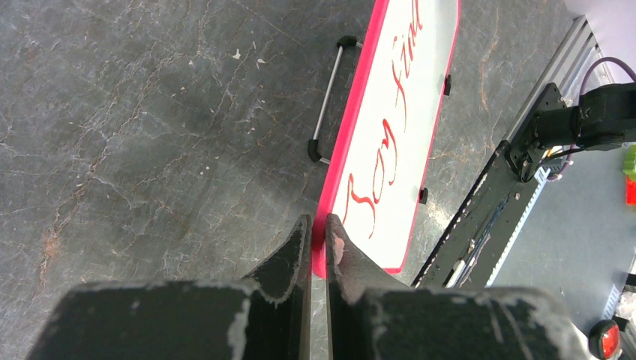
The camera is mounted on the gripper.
Question: Find the depth of pixel [185, 160].
Answer: approximately 30.2cm

Question: How far is pixel [19, 108] from me, looking through this camera?
Answer: approximately 24.7cm

Question: How much distance separates the camera from pixel [1, 190]?
Answer: approximately 24.2cm

Question: Tell me how far into the scene pixel [82, 194] sits, measured from the camera.
Answer: approximately 26.4cm

Question: I'd like to know which is nearer the camera: pixel [592, 76] or pixel [84, 278].
Answer: pixel [84, 278]

Question: the depth at pixel [597, 119]?
Answer: approximately 45.3cm

Question: Using depth, how far is pixel [84, 278] from pixel [82, 194]?
Answer: approximately 6.9cm

